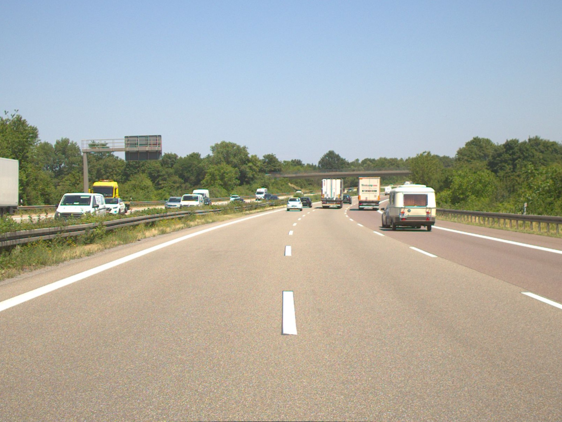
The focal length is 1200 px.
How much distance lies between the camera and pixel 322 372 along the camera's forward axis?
10468mm

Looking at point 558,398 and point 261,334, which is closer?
point 558,398

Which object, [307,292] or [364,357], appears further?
[307,292]

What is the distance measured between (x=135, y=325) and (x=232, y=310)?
2205mm

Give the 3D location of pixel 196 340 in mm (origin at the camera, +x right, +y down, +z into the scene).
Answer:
(-898, 1363, 12713)

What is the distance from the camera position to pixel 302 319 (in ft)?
49.0

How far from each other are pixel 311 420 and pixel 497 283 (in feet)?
44.6

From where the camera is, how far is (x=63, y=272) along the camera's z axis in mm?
24020

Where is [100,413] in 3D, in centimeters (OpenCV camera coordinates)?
(-126, 141, 843)

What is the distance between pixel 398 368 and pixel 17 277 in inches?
535

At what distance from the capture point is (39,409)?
853cm

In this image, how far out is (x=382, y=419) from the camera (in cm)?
834

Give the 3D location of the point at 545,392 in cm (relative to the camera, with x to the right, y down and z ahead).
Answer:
(210, 143, 957)

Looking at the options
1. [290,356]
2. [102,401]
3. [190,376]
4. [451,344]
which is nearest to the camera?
[102,401]

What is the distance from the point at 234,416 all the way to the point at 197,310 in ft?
24.9

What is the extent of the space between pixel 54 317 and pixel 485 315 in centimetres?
557

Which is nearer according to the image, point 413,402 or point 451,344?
point 413,402

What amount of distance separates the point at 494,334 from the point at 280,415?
5.62 meters

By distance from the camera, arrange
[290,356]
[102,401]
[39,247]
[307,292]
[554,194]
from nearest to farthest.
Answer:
1. [102,401]
2. [290,356]
3. [307,292]
4. [39,247]
5. [554,194]

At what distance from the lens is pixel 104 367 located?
1075cm

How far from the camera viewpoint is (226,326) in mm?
14119

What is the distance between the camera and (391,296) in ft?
61.2

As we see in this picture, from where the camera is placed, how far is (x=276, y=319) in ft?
49.0
